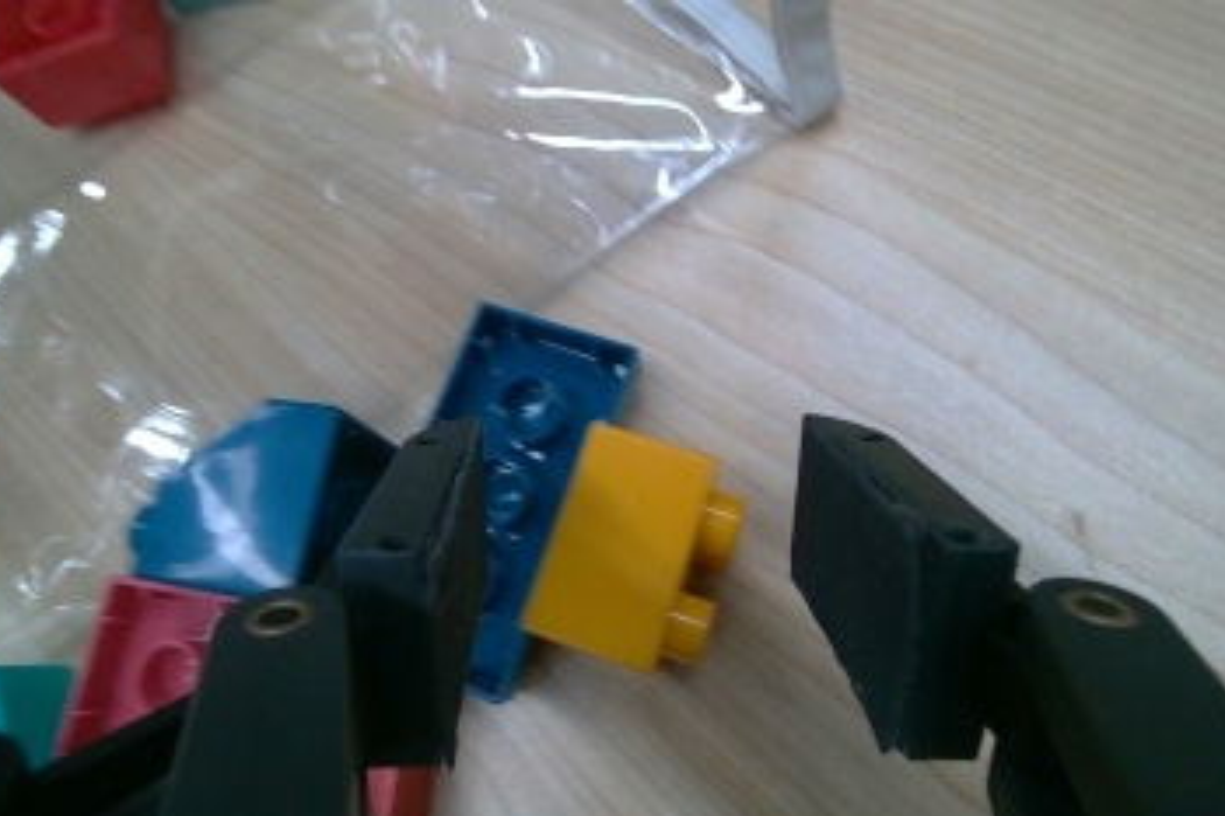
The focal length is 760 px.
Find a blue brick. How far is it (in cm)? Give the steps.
Position in the image: (243, 523)
Edge pixels: (197, 586), (326, 406)
Span in the image = sqrt((326 - 197)^2 + (586 - 406)^2) = 221 px
Real span ≈ 3.3 cm
Distance from the camera = focal length * real span / span in the image = 760 * 3.3 / 221 = 11.3 cm
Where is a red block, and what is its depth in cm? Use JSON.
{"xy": [78, 61], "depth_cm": 16.9}
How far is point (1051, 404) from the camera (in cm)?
13.2
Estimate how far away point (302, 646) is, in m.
0.062
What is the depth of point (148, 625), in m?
0.137
